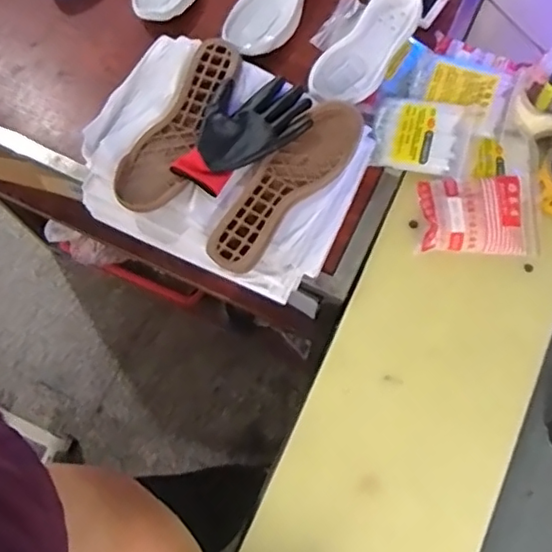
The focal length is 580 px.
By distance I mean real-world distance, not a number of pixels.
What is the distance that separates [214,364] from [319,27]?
0.91 metres

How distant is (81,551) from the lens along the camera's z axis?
1.101ft

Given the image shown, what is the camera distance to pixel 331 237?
31.85 inches

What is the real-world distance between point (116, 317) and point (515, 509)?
3.618 ft

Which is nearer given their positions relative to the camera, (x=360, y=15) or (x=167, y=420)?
(x=360, y=15)

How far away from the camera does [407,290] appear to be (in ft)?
2.68

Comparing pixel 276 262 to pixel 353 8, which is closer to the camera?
pixel 276 262

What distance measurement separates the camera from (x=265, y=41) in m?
0.92

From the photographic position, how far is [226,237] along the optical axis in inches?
30.72

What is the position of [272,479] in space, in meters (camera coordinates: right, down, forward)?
(-0.005, 0.264, 0.758)

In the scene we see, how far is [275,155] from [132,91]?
0.791 feet

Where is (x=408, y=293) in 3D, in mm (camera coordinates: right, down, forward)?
(185, 24, 816)

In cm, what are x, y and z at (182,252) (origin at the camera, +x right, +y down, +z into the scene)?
(-13.2, -3.3, 82.5)

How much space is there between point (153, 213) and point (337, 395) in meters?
0.36

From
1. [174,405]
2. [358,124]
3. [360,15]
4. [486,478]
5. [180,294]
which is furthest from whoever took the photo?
[174,405]

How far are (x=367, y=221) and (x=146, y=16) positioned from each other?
0.48 m

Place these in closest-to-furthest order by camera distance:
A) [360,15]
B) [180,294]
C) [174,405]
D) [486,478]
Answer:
[486,478] < [360,15] < [180,294] < [174,405]

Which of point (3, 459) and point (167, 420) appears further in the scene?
point (167, 420)

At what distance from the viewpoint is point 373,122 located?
0.88 metres

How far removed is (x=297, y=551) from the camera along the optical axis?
0.73m

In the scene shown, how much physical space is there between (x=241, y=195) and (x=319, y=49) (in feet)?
0.94

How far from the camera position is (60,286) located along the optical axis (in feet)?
5.31

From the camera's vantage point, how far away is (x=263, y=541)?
0.74 m
